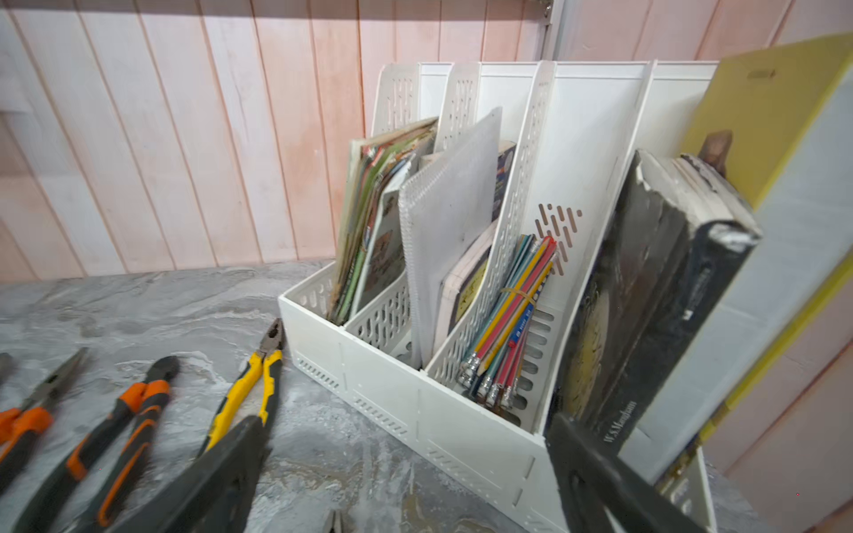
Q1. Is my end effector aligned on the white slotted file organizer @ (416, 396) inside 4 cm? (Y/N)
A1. N

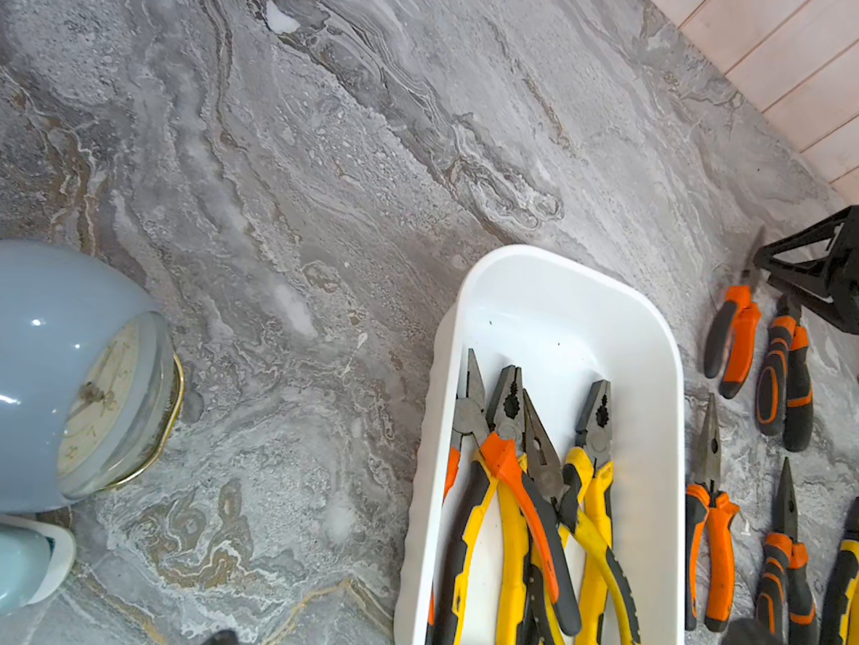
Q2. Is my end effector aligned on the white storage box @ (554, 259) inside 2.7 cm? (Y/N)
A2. N

